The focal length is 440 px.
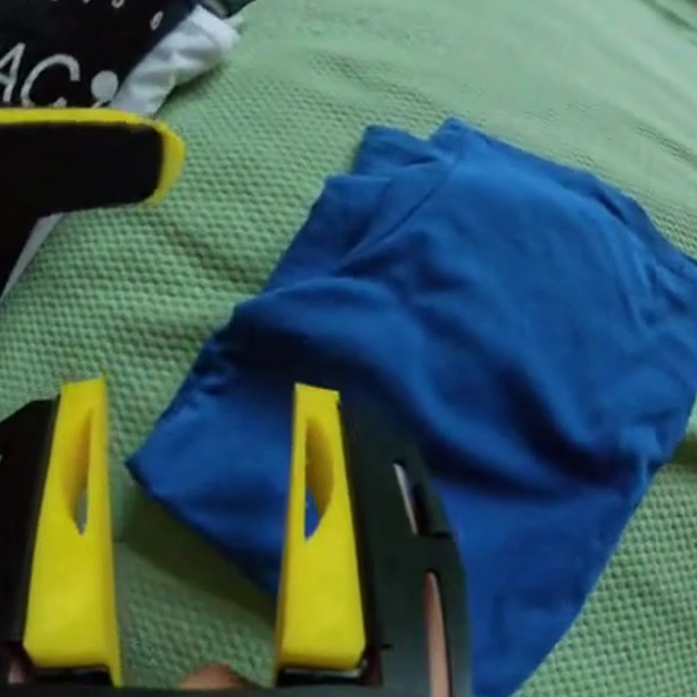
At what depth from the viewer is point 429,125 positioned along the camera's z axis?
312 mm

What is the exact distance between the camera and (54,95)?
0.20 m

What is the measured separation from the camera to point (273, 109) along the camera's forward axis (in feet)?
0.99

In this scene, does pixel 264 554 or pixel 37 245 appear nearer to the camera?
pixel 264 554

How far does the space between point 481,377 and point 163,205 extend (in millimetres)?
219

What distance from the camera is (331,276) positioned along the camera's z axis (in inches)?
9.19

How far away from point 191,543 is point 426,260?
19.3 cm

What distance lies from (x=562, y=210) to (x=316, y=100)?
0.19m

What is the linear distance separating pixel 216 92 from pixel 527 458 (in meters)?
0.33

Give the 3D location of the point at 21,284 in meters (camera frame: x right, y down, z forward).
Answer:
(-0.223, -0.052, 0.248)

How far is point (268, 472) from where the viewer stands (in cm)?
21.4

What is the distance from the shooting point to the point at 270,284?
236 mm

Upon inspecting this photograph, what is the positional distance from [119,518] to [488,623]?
0.21m

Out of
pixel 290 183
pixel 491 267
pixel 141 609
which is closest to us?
pixel 141 609

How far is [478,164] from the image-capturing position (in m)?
0.27

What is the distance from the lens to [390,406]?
0.22 metres

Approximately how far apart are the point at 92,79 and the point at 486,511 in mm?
331

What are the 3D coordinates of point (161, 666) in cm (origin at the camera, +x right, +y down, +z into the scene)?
(-8.8, 16.8, 17.8)

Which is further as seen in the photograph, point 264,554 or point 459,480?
point 459,480

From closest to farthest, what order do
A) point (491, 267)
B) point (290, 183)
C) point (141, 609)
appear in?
point (141, 609), point (491, 267), point (290, 183)

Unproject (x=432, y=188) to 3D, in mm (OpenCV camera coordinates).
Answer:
(51, -90, 250)

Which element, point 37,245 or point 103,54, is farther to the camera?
point 37,245

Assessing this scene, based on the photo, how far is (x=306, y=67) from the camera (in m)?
0.32
